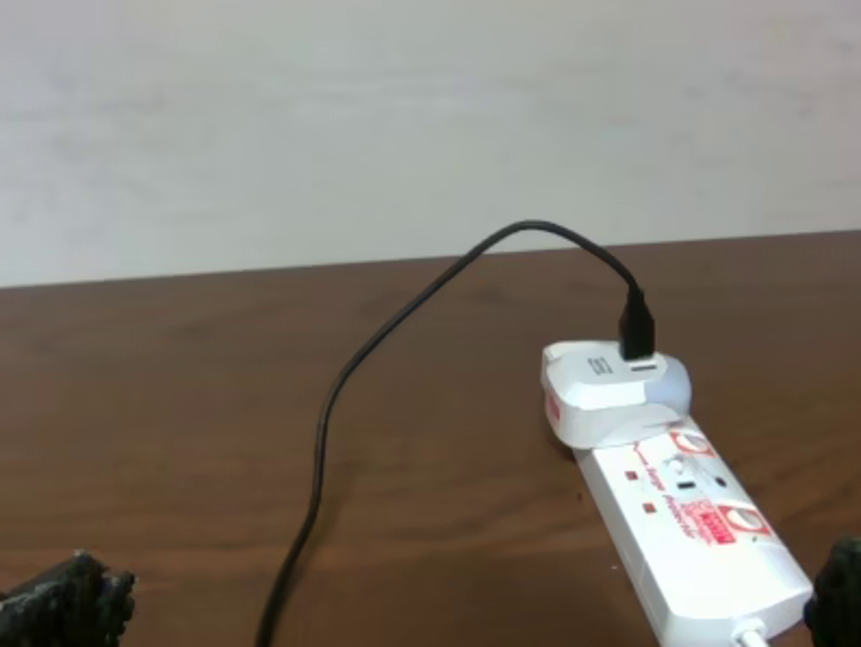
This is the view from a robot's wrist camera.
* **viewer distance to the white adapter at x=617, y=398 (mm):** 336
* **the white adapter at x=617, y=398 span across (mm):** 70
